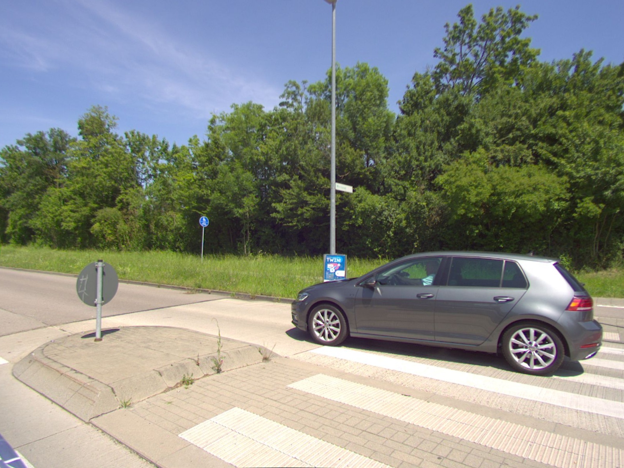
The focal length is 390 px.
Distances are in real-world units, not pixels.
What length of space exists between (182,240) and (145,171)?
1243 cm

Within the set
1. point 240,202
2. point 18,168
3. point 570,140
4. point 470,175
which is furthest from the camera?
point 18,168

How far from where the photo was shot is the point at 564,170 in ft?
58.1

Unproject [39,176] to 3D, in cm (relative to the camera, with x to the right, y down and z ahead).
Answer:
(-3865, -799, 5287)

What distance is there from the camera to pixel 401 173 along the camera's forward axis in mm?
20913

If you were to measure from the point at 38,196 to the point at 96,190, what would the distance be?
2021 cm

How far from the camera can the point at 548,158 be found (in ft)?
63.0

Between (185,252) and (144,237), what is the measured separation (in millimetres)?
5598

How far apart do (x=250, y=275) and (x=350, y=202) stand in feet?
28.2

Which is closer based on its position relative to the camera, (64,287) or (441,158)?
(64,287)

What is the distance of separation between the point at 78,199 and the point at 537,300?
4613cm

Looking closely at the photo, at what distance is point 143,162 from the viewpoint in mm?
43514

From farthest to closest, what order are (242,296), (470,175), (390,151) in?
1. (390,151)
2. (470,175)
3. (242,296)

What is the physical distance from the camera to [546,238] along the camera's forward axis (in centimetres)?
1744

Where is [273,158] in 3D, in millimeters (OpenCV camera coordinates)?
(-2546, -4778, 25255)

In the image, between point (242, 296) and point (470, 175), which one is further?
point (470, 175)

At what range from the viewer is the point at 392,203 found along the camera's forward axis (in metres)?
20.0

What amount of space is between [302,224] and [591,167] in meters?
13.4

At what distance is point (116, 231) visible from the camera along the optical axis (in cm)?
3983

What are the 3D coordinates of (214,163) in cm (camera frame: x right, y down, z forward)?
(-675, -471, 2651)

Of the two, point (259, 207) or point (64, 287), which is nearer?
point (64, 287)

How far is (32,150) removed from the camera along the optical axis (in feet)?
173

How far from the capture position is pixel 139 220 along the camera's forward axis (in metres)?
34.7
